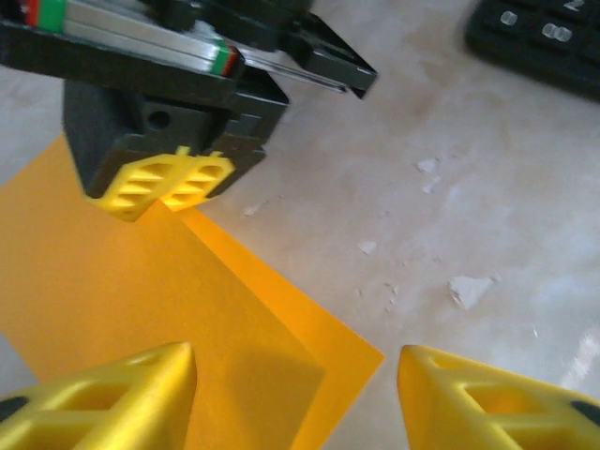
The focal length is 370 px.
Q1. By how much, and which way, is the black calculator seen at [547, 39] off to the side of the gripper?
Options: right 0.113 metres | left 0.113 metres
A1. right 0.113 metres

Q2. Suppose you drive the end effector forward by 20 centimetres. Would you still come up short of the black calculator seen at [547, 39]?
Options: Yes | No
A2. No

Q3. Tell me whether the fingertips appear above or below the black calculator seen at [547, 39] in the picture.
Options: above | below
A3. below

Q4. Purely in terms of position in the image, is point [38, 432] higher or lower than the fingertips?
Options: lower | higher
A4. lower

